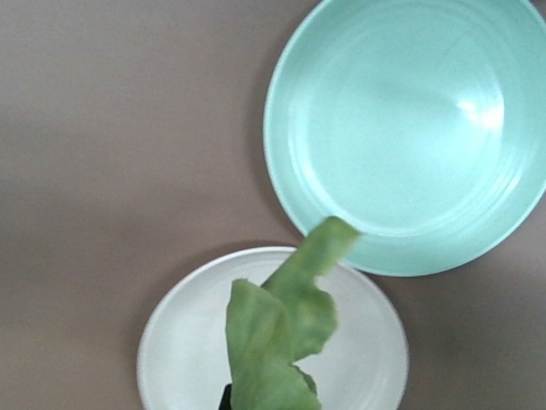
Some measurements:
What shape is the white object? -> Round
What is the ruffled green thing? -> It looks like a lettuce leaf.
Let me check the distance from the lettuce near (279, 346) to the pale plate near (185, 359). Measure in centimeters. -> 23.9 centimeters
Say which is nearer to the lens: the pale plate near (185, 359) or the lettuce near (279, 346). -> the lettuce
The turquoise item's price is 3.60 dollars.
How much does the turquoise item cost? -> It costs 3.60 dollars.
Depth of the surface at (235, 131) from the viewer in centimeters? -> 32.7 centimeters
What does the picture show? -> A green leaf, which looks like lettuce, is held over a white plate beside a turquoise plate on a brownish-grey surface.
